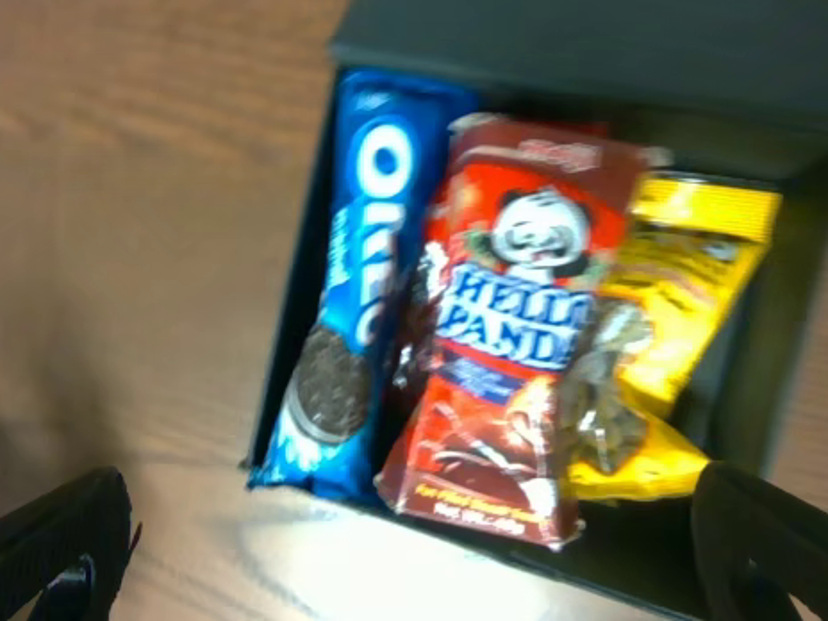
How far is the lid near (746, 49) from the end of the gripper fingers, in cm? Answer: 20.6 centimetres.
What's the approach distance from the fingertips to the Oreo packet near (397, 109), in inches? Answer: 6.6 inches.
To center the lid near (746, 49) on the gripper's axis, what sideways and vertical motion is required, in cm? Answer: Right: 12.2 centimetres; up: 6.7 centimetres.
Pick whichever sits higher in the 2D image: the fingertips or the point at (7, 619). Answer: The fingertips.
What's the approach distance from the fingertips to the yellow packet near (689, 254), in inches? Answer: 6.6 inches.
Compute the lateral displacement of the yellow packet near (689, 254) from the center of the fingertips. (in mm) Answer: Right: 126 millimetres.
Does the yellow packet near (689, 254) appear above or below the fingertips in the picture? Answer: Above.
